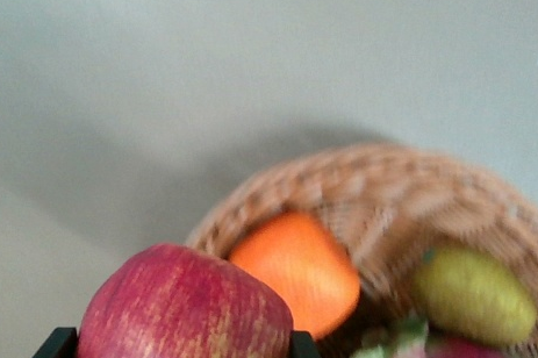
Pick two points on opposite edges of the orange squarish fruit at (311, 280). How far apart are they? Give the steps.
True size ≈ 6.8 cm
Endpoints: (260, 226), (347, 317)
Size in pixels = √((347 − 260)² + (317 − 226)²) = 126 px
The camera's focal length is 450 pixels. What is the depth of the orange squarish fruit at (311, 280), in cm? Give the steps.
Depth = focal length × true size ÷ size in pixels = 450 × 6.8 ÷ 126 = 24.3 cm
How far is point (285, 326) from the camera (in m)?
0.14
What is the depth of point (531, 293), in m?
0.25
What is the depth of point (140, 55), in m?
0.31
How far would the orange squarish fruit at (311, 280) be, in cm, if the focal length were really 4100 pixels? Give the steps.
Depth = focal length × true size ÷ size in pixels = 4100 × 6.8 ÷ 126 = 221.3 cm
